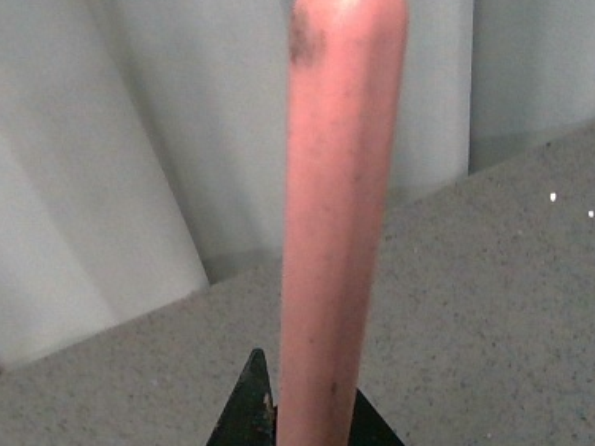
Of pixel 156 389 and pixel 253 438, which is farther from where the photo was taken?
pixel 156 389

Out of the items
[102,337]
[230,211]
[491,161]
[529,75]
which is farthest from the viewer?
[491,161]

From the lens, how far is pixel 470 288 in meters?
0.424

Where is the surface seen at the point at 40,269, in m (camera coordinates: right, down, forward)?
(-0.167, 0.030, 0.395)

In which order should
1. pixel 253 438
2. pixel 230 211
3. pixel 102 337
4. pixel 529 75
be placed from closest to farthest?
1. pixel 253 438
2. pixel 102 337
3. pixel 230 211
4. pixel 529 75

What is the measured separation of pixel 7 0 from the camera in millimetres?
278

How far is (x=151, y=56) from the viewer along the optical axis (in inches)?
14.64

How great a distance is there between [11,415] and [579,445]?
0.343m

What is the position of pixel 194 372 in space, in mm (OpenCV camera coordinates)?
(-68, 98, 409)

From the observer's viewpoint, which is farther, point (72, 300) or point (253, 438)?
point (72, 300)

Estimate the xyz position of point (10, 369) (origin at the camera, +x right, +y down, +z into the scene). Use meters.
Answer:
(-0.212, 0.109, 0.445)

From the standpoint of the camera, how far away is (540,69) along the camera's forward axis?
505 millimetres

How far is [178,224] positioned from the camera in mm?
427

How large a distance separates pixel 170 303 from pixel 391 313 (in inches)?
6.10

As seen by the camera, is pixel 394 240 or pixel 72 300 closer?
pixel 72 300

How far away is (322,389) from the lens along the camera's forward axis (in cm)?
6.8

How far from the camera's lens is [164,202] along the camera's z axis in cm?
40.8

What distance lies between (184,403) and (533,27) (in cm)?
36.4

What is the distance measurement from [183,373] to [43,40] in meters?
0.224

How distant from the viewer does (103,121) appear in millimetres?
347

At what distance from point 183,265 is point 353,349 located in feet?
1.275

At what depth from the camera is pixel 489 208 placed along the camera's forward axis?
468 millimetres

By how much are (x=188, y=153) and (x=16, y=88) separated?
142mm
